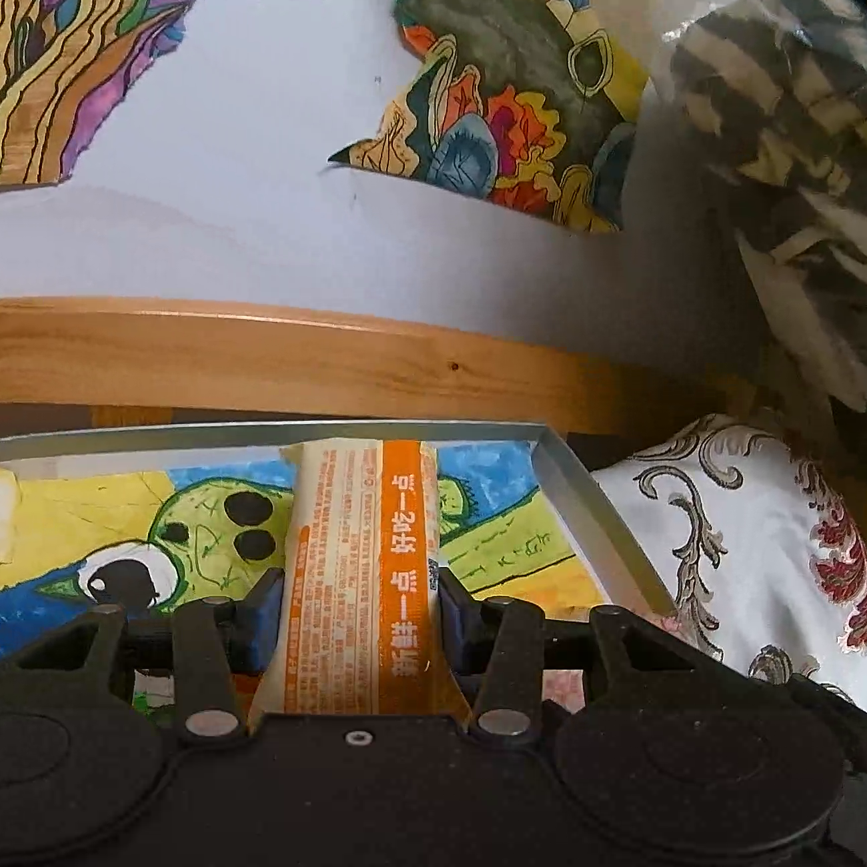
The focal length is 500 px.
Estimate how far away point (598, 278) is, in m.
0.36
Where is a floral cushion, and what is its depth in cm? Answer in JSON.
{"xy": [754, 534], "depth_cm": 22.3}
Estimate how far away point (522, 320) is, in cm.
36.1
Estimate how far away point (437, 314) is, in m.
0.34
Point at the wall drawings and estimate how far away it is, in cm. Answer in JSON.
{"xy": [21, 94], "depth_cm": 18.7}
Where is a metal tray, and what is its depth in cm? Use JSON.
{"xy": [587, 494], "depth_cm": 27.4}
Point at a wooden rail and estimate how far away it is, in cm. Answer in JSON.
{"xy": [221, 354], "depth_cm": 24.5}
